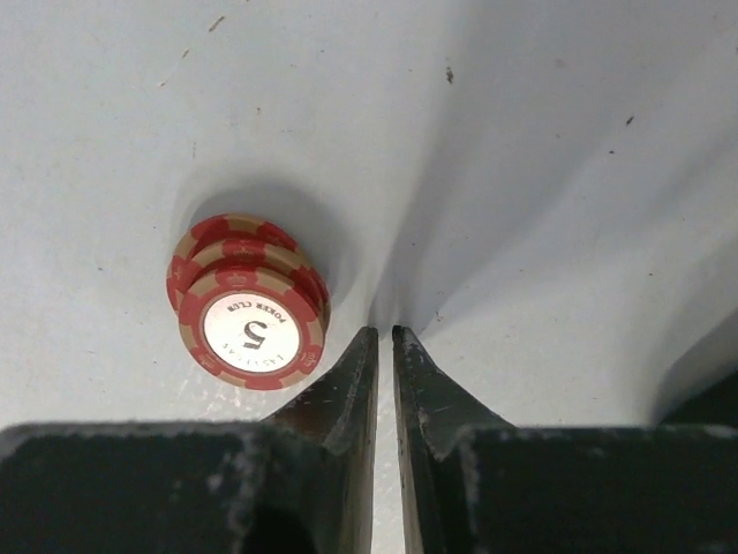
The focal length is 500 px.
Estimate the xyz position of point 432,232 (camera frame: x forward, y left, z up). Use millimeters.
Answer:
(133, -17, 12)

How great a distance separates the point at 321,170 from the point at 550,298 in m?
0.073

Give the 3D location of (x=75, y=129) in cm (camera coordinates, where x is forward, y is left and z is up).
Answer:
(12.9, 7.5, 3.8)

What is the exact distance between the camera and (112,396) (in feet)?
0.574

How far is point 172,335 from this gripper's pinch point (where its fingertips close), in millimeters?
68

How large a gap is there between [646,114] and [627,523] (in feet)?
0.362

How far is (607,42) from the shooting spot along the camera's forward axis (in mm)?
107

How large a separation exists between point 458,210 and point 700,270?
6.8 cm

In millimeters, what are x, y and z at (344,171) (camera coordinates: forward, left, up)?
(127, 6, 27)

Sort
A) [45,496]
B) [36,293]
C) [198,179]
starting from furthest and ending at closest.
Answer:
[36,293] → [198,179] → [45,496]

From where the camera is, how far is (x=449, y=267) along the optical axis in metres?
0.138

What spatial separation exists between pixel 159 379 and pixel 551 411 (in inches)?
5.15

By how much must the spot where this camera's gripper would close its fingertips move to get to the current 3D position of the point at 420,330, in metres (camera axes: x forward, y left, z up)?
(0.000, -0.011, 0.002)

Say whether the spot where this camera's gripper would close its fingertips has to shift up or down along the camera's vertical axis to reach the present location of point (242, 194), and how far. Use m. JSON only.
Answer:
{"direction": "up", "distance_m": 0.040}

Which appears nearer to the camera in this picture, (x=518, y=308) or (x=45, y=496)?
(x=45, y=496)

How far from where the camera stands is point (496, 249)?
0.439 feet

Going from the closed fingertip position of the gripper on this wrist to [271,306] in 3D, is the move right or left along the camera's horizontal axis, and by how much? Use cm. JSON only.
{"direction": "left", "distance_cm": 3.1}

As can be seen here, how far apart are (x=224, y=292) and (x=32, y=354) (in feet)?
0.286

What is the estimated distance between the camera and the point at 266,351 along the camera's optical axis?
0.139 meters

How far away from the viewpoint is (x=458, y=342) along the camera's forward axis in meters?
0.150

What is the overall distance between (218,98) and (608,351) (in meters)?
0.129

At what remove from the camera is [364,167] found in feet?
0.415

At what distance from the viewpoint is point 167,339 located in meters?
0.160

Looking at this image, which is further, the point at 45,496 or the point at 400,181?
the point at 400,181

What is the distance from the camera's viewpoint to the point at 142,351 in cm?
16.3

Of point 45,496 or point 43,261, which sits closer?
point 45,496

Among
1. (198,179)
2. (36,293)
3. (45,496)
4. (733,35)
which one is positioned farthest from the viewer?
(36,293)
